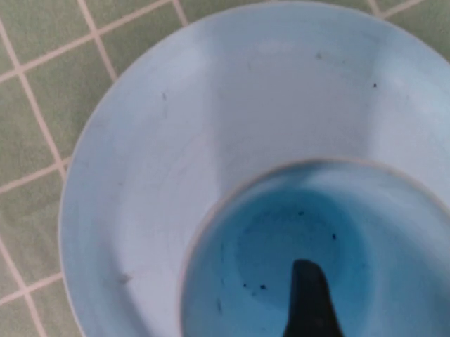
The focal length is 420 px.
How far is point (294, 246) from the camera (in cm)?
18.5
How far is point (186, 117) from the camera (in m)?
0.187
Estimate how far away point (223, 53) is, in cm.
18.4
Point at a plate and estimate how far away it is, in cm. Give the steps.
Location: (263, 87)
Edges: (59, 240), (441, 57)
Span in the image = sqrt((441 - 59)^2 + (240 - 57)^2) = 424 px
Actual span ≈ 17.5 cm
Distance = focal length * actual span / span in the image = 420 * 17.5 / 424 = 17.3 cm
